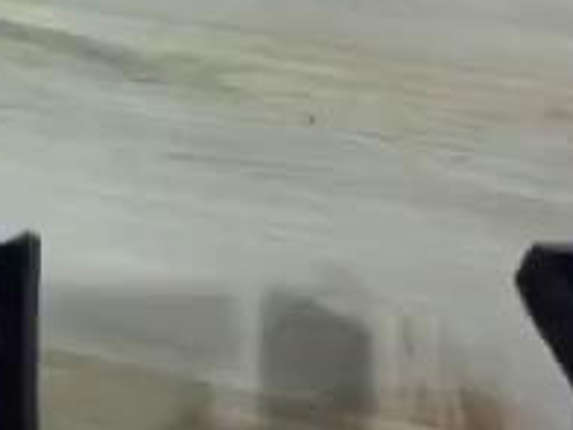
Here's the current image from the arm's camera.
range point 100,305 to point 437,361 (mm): 144
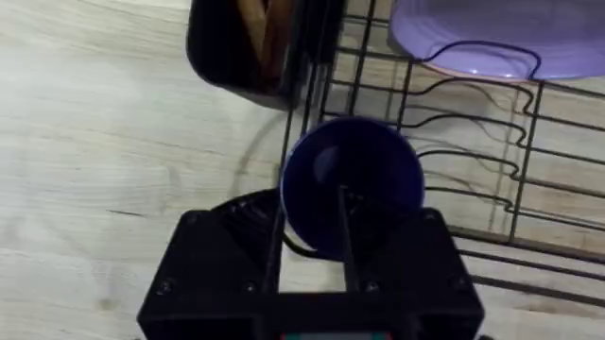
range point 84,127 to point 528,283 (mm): 421
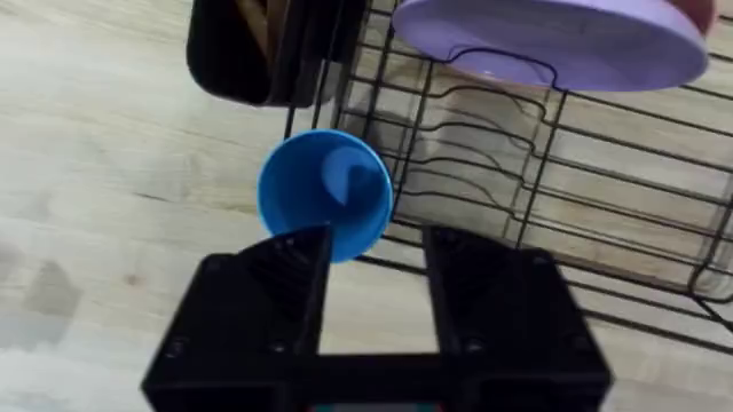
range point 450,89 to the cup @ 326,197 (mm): 144
